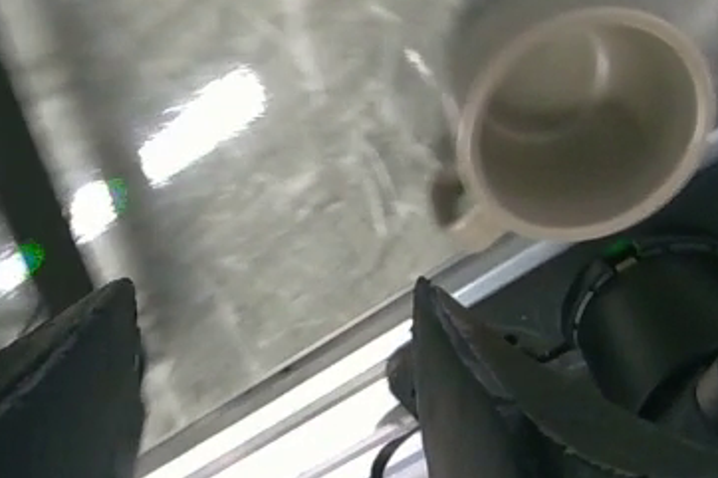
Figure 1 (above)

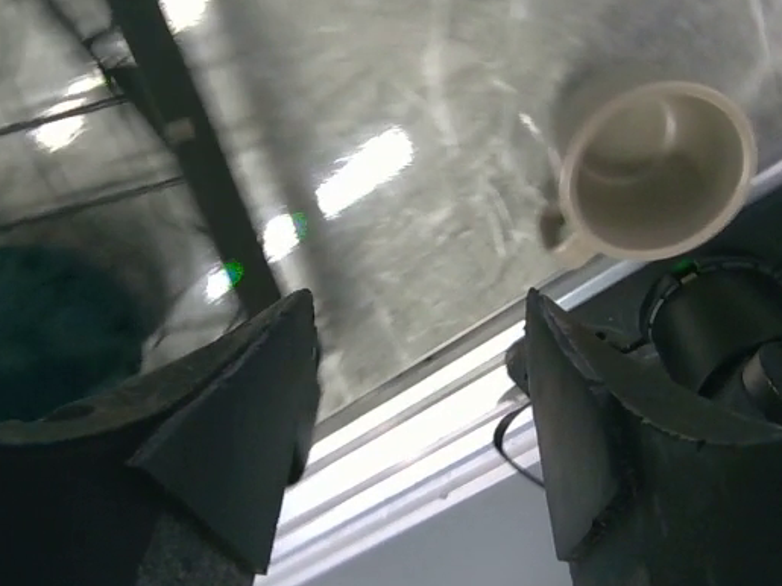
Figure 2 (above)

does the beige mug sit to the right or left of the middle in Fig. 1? right
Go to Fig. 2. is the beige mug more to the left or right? right
